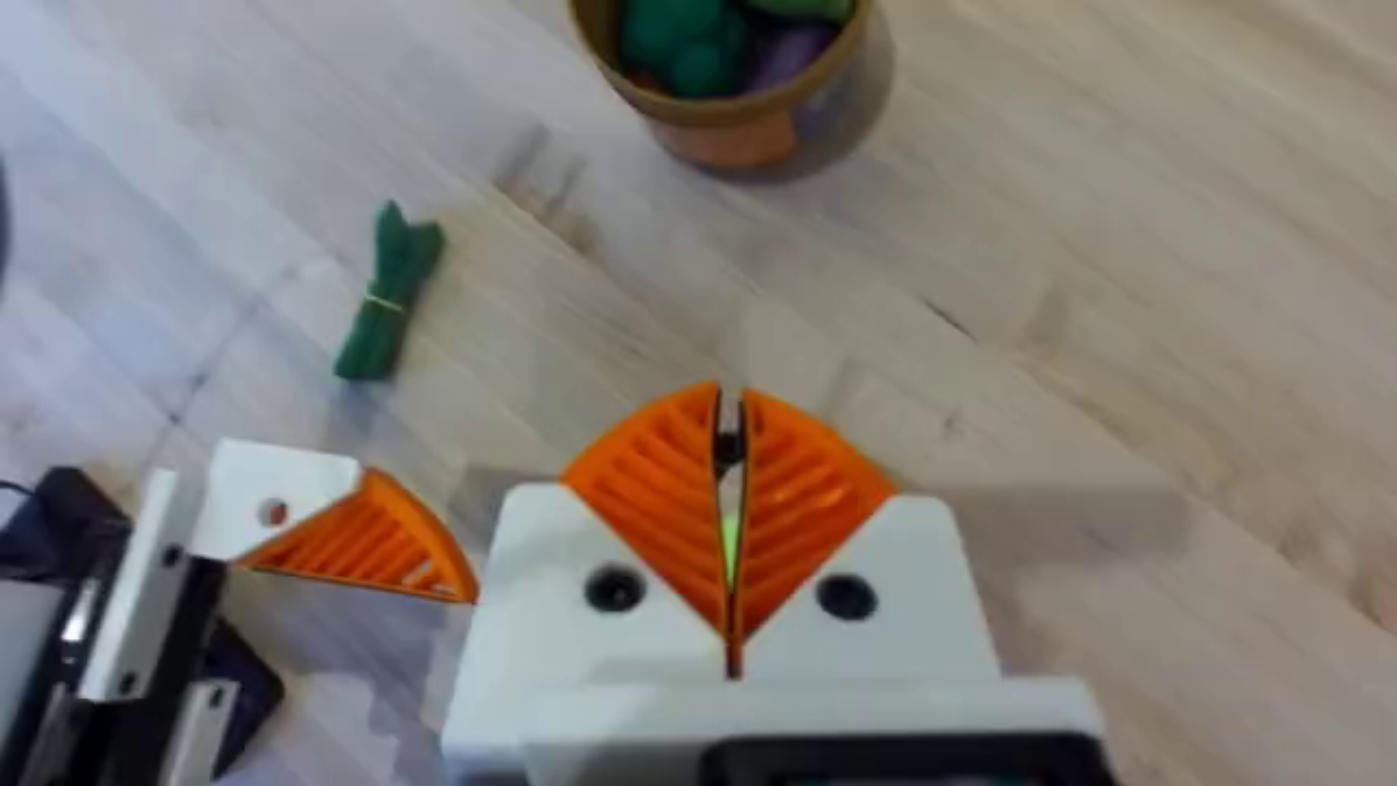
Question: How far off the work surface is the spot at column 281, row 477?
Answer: 17.1 centimetres

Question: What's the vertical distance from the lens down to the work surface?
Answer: 41.7 centimetres

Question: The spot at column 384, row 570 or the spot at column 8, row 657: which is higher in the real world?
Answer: the spot at column 8, row 657

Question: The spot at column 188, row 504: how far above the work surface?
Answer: 18.0 centimetres

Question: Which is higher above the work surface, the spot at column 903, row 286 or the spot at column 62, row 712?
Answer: the spot at column 62, row 712

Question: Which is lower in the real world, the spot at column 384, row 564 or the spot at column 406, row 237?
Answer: the spot at column 406, row 237

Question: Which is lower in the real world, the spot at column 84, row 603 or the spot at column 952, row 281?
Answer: the spot at column 952, row 281

